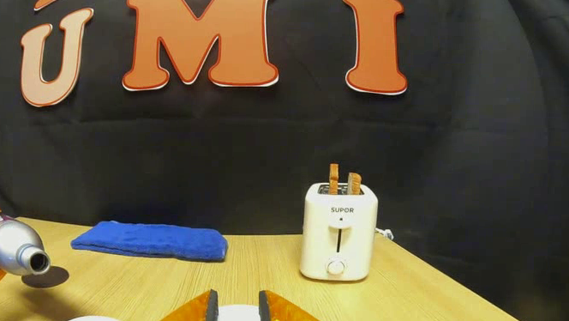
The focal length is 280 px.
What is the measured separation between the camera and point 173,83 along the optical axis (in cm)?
61.3

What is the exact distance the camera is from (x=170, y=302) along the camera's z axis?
1.128 ft

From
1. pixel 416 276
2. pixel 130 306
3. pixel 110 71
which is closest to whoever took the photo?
pixel 130 306

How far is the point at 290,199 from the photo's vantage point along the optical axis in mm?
670

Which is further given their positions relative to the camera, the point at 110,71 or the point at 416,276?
the point at 110,71

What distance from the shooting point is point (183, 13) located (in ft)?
1.91

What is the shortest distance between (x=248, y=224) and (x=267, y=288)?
0.28 meters

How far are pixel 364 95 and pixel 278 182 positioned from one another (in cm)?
31.5

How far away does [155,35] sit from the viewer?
589mm

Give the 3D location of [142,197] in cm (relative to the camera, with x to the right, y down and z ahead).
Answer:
(-37.3, 11.2, 65.1)

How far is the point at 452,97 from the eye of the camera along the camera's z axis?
1.974ft

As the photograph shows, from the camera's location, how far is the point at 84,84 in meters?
0.59

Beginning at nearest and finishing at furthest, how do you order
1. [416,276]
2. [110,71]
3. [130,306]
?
[130,306] → [416,276] → [110,71]

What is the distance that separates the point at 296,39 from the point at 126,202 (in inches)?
25.89

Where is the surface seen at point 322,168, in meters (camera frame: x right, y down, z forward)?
(0.093, 0.022, 0.657)

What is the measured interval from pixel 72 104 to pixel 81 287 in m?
0.58

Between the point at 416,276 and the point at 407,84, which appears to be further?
the point at 407,84

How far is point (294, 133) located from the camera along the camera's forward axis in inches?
25.23

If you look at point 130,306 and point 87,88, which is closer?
point 130,306

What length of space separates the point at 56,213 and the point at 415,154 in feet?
3.48

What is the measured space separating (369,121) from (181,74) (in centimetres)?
47.1

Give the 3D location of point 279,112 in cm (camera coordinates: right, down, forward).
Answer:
(-0.9, -12.5, 63.2)

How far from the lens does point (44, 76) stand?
578 mm
